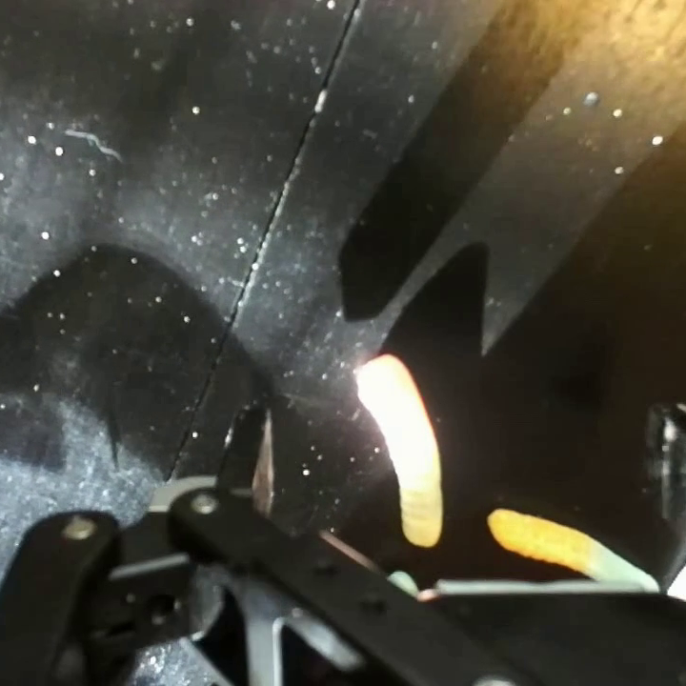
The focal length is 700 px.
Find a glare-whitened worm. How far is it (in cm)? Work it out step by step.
Position in the image: (412, 447)
Endpoints: (390, 456), (437, 441)
Apparent size = √((437 - 390)² + (456 - 441)²) = 49 px
Actual size ≈ 1.2 cm
Distance = focal length · actual size / apparent size = 700 · 1.2 / 49 = 17.1 cm
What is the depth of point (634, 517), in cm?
18.7
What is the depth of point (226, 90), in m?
0.143
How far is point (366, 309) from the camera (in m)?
0.161
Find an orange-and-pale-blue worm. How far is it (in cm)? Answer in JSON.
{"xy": [563, 544], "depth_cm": 18.4}
